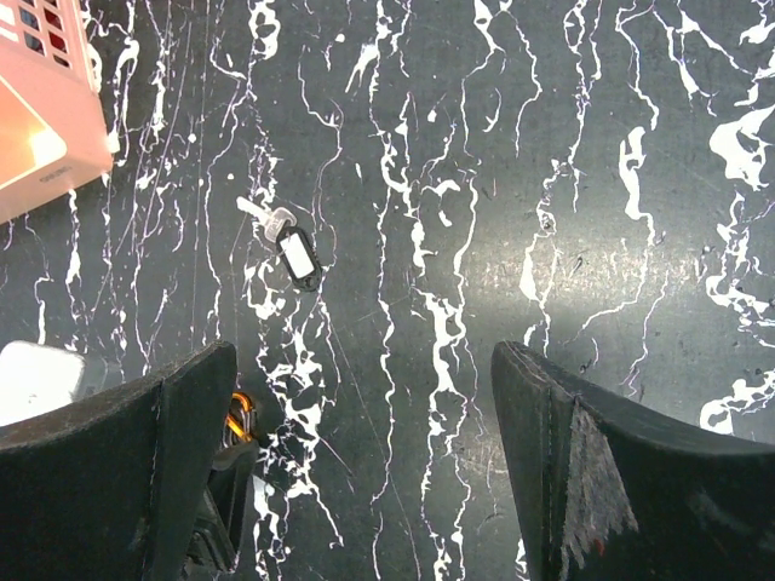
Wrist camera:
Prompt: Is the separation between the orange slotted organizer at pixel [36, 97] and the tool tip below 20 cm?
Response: No.

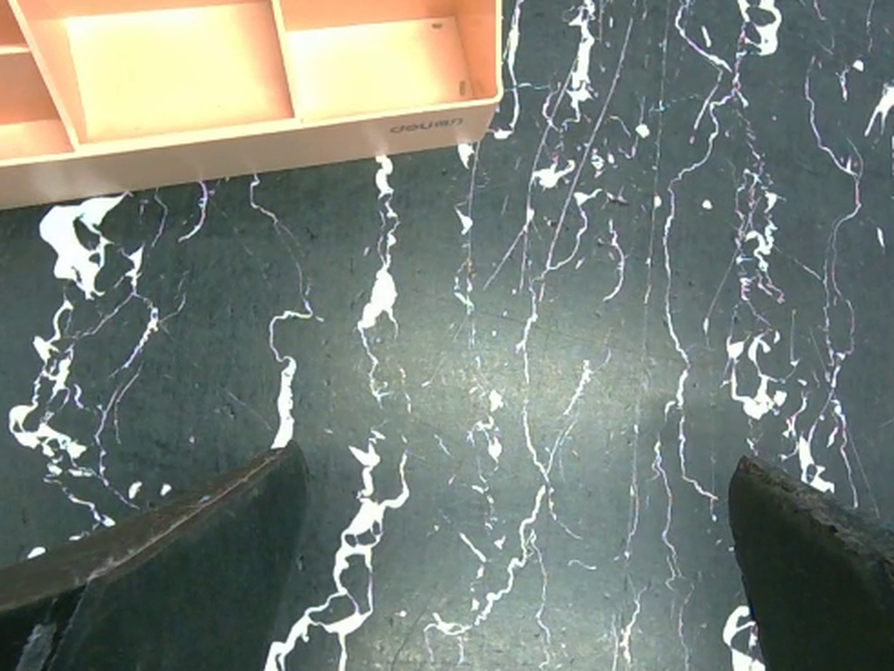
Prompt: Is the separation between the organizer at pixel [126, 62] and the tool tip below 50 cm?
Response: Yes.

